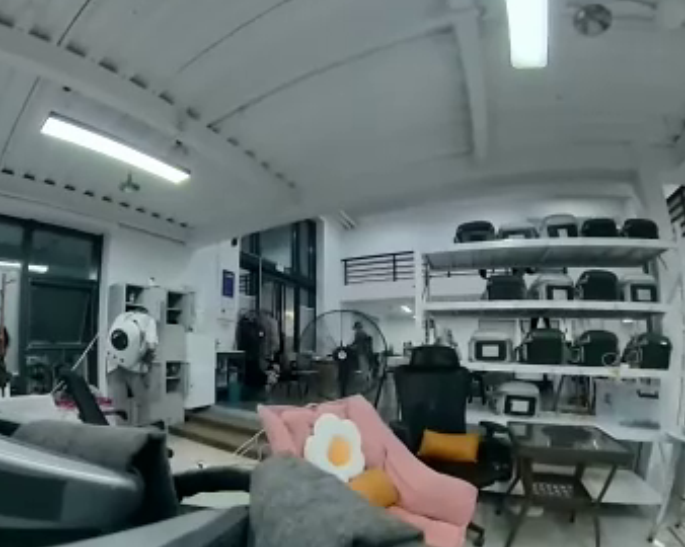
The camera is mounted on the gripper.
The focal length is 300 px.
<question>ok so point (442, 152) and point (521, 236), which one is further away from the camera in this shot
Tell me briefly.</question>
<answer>From the camera's viewpoint, the farther of point (442, 152) and point (521, 236) is point (442, 152).</answer>
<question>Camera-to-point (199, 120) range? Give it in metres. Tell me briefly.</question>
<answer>The distance from the camera to point (199, 120) is 2.33 m.</answer>
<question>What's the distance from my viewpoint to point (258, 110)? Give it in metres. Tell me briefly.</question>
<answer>Point (258, 110) appears at a camera distance of 2.35 m.</answer>
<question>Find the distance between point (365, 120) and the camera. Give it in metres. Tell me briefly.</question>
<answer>Relative to the camera, point (365, 120) sits at a depth of 2.61 m.</answer>
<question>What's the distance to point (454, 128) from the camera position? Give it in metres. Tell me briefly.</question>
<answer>The camera is separated from point (454, 128) by 2.70 m.</answer>
